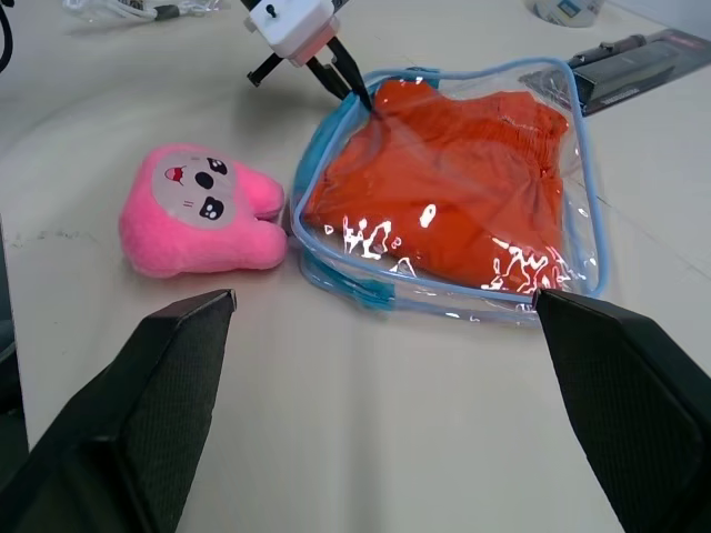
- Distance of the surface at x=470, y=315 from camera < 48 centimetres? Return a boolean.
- True
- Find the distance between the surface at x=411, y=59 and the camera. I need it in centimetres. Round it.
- Approximately 47 centimetres.
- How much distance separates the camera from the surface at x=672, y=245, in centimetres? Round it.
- Roughly 30 centimetres.
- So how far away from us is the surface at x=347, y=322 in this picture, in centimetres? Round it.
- Depth: 25 centimetres.
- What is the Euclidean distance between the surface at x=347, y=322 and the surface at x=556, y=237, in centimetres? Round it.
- Around 14 centimetres, point to point.
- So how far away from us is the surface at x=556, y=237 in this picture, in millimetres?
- Looks like 273 millimetres.
